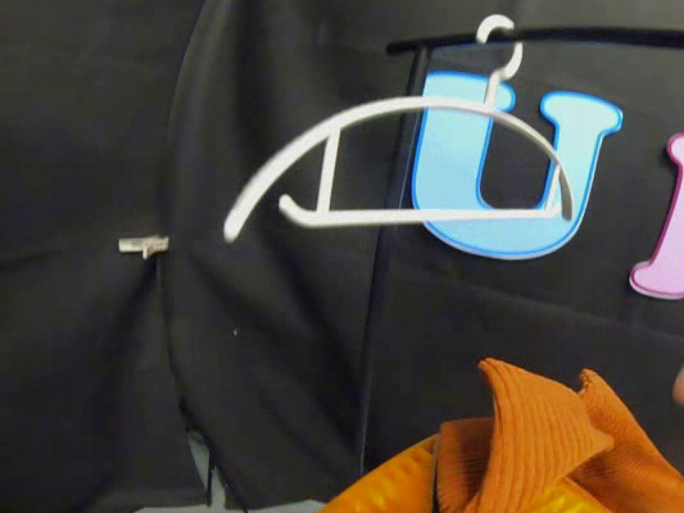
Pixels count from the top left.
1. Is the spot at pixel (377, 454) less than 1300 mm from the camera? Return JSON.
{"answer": true}
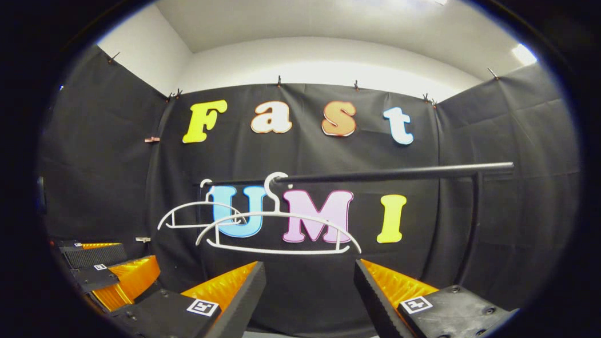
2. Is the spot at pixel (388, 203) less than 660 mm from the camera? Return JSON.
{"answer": false}
